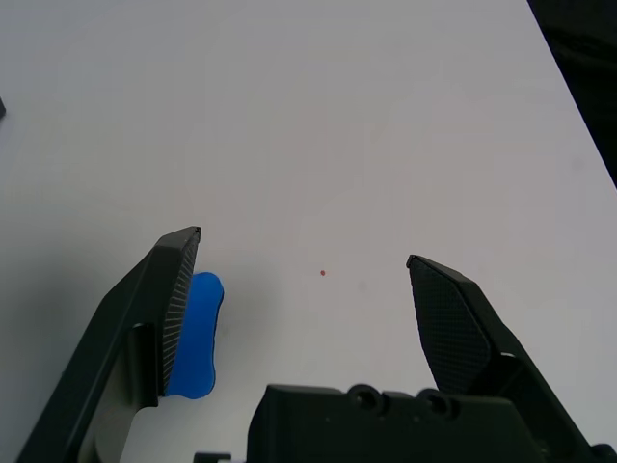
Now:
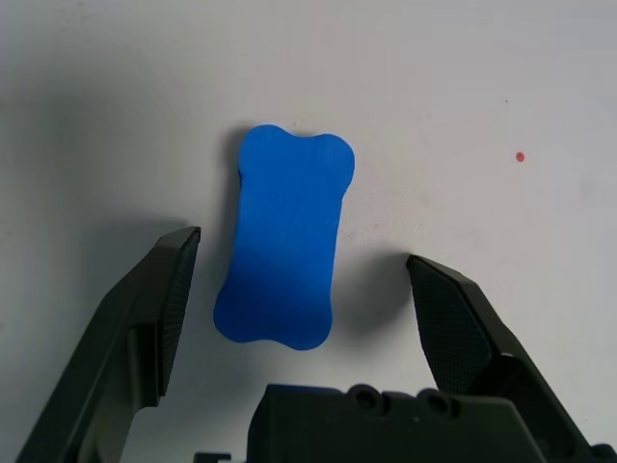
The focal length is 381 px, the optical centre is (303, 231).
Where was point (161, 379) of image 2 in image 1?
on the gripper
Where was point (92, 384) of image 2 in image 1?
on the gripper
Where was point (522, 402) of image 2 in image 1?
on the gripper
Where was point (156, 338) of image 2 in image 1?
on the gripper
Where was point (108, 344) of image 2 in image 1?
on the gripper
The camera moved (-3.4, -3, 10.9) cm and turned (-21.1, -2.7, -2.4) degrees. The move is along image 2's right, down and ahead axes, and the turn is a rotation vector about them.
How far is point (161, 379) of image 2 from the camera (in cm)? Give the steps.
In image 1: it moves with the camera, so can't triangulate
Estimated depth: about 8.5 cm
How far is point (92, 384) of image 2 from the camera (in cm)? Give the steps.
In image 1: it moves with the camera, so can't triangulate
Estimated depth: about 6.3 cm
